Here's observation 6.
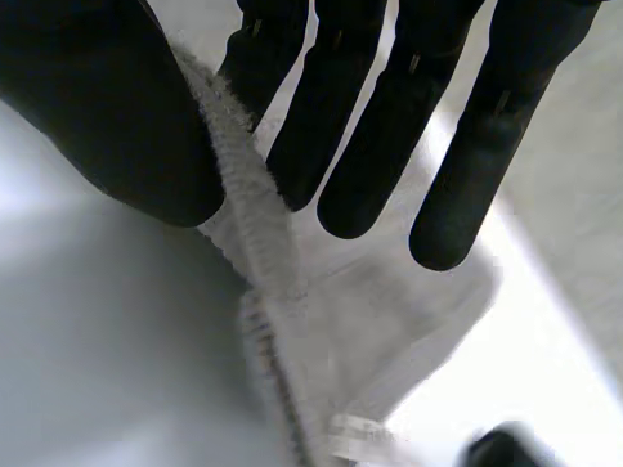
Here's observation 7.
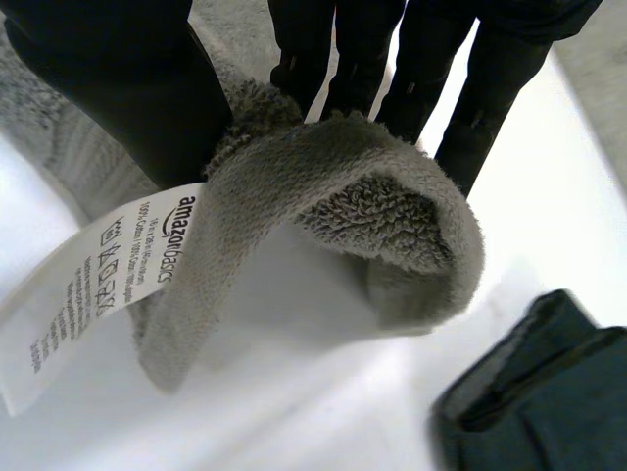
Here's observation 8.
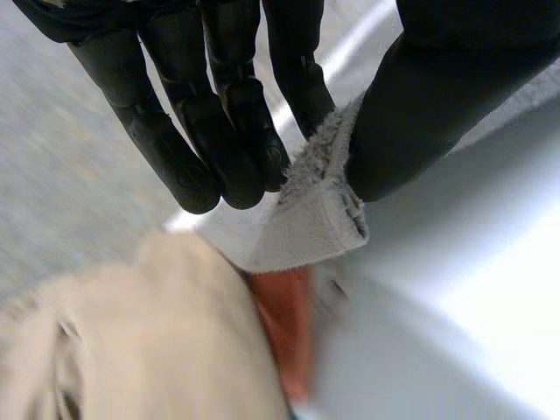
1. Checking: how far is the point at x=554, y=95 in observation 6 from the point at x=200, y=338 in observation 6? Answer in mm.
469 mm
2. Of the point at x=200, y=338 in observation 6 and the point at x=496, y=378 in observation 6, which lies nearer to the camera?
the point at x=200, y=338 in observation 6
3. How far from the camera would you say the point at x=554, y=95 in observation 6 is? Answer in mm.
514 mm
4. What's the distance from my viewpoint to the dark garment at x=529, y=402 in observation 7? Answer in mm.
252 mm
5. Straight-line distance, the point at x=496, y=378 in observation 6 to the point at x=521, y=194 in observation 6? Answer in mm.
263 mm
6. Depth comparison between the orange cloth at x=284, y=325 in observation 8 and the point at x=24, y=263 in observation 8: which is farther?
the point at x=24, y=263 in observation 8
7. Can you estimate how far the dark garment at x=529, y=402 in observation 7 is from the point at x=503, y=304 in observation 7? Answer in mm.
103 mm
